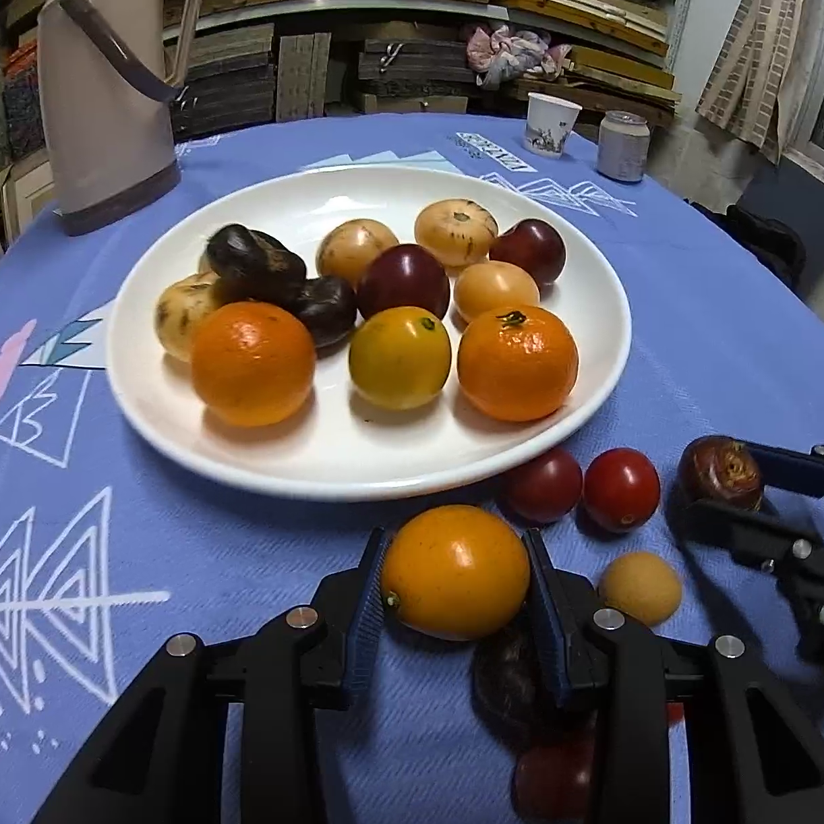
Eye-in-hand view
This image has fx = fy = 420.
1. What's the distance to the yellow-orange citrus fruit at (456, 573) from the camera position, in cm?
9.2cm
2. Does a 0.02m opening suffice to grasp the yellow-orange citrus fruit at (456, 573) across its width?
no
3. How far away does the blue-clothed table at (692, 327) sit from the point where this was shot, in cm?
24.4cm
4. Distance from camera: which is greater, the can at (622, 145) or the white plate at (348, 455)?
the can
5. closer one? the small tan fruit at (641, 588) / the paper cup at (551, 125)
the small tan fruit
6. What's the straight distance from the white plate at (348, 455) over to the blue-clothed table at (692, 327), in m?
0.236m
